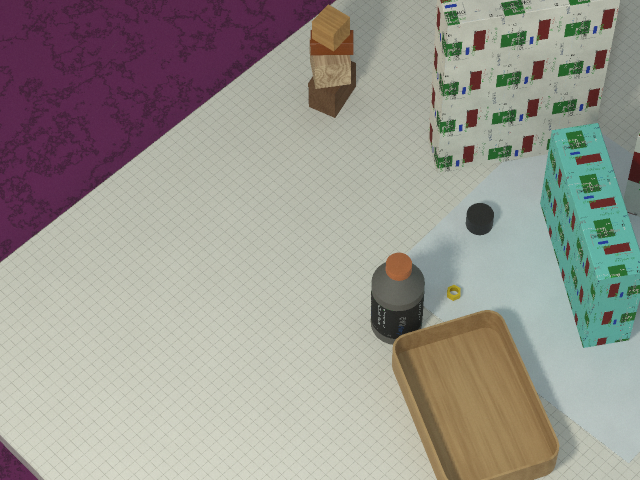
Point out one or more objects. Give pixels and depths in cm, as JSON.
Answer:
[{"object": "box", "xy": [591, 235], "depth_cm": 211.7}, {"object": "cylinder", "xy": [479, 219], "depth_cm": 229.3}]

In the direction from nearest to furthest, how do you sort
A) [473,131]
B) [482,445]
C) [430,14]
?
1. [482,445]
2. [473,131]
3. [430,14]

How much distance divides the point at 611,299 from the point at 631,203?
211 mm

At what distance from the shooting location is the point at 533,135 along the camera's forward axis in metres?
2.326

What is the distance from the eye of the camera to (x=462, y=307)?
2252mm

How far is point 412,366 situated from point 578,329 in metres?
0.205

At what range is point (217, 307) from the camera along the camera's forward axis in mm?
2257

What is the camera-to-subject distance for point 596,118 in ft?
7.618

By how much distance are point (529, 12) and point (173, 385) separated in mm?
600

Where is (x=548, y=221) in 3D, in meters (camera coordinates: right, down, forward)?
(0.281, -0.023, 2.297)

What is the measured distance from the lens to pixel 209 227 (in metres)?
2.318

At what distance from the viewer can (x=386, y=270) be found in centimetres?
213.1

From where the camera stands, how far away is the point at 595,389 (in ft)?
7.186

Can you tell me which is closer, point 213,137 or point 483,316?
point 483,316

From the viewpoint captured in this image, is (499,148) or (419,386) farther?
(499,148)

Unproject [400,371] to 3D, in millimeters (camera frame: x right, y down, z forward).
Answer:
(93, 152, 2162)

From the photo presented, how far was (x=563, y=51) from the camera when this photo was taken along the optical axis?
7.184ft

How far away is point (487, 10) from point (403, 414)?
477mm
